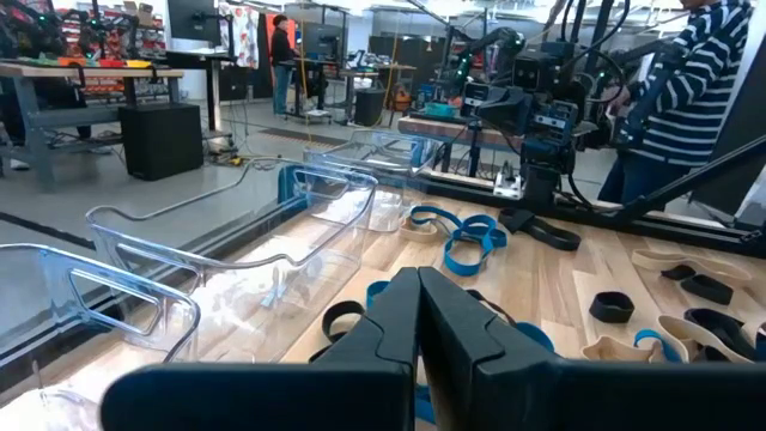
sideways offset of the basket near column 241, row 246 from fingertips: 192 millimetres to the left
forward end effector travel left to the basket near column 241, row 246: 347 millimetres
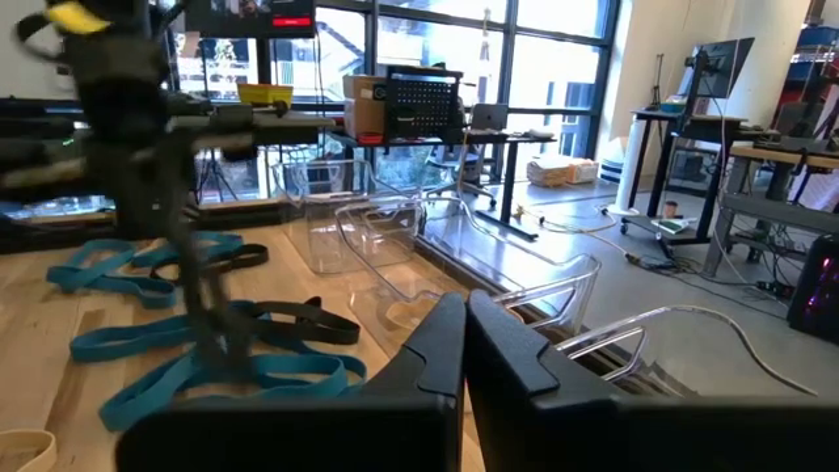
sideways offset of the yellow tag near column 76, row 26 from fingertips: 245 millimetres to the left
forward end effector travel left to the yellow tag near column 76, row 26: 216 millimetres
